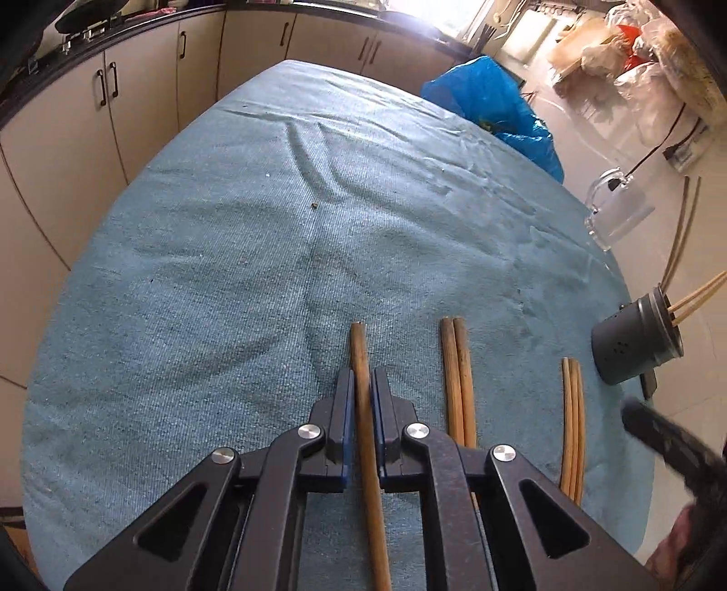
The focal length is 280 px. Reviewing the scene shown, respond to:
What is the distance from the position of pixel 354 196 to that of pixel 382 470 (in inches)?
6.72

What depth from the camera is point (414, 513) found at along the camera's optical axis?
107mm

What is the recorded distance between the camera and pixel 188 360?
106mm

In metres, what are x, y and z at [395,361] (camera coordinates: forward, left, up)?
(0.141, -0.018, -0.029)

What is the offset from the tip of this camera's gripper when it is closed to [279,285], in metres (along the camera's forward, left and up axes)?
(0.007, 0.042, 0.044)

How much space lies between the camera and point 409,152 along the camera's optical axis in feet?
0.799

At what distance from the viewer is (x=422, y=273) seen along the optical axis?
0.571ft

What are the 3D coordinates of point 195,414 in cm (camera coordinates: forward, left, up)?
(9.7, 7.1, -4.7)

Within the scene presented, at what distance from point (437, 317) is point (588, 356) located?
197mm

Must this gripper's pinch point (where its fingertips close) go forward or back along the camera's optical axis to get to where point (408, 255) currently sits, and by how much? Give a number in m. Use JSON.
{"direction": "forward", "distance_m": 0.047}

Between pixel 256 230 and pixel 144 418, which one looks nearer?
pixel 144 418

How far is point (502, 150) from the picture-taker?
0.363 m

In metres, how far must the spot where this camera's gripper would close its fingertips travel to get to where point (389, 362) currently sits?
0.018

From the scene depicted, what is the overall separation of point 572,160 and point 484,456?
990mm

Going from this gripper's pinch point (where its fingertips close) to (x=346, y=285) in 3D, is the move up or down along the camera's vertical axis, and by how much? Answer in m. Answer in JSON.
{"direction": "up", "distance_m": 0.045}

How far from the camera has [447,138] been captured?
299 millimetres

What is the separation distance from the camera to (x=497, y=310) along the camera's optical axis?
0.184m

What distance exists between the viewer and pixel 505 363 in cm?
16.5

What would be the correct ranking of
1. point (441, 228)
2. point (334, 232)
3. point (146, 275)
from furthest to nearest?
point (441, 228) → point (334, 232) → point (146, 275)

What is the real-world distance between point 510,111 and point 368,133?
60.7 centimetres

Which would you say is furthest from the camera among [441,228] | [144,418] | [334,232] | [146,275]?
[441,228]

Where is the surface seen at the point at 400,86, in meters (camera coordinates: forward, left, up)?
(1.004, -0.184, 1.021)

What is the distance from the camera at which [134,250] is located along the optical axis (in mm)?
115

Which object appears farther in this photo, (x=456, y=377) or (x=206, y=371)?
(x=456, y=377)

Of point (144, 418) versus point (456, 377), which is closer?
point (144, 418)

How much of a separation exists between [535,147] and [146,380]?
67.4 cm

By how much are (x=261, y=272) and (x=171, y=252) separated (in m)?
0.054
